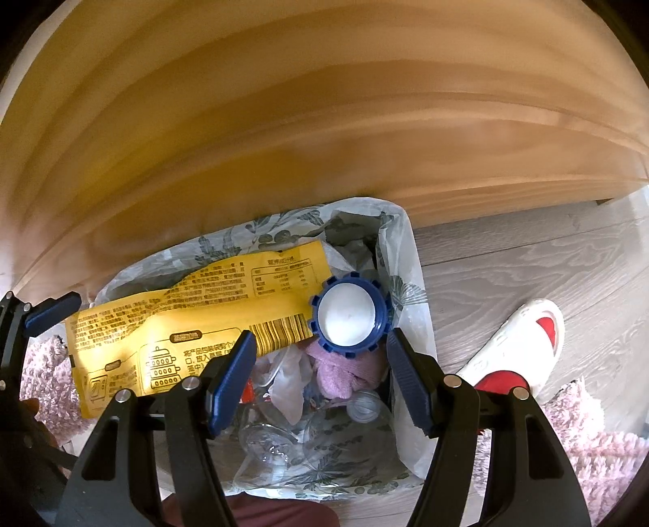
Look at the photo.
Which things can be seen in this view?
Wooden panel, lined bin, yellow wrapper, blue-rimmed white disc, clear plastic, shoe, pink knitted material, gripper jaws, floor

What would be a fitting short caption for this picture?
Gripper above a lined rubbish bin

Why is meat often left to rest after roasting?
Resting helps the meat keep more of its juices when it is carved.

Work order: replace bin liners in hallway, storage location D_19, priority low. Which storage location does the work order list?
D_19

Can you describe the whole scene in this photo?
A lined bin full of rubbish sits on a grey wood-look floor beside a curved wooden surface. A yellow wrapper and a blue-rimmed white disc lie on top, with clear plastic and something pinkish-purple below. Black gripper jaws with blue pads reach in from the bottom, and a white and red shoe is off to the right.

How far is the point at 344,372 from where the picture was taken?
~157 millimetres

